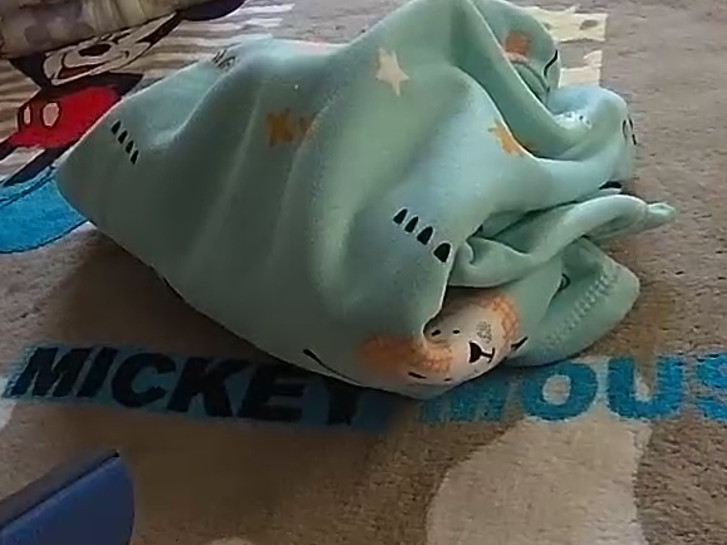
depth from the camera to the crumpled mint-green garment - 28.2 centimeters
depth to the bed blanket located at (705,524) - 27.0 centimeters
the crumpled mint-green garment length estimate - 20.3 centimeters
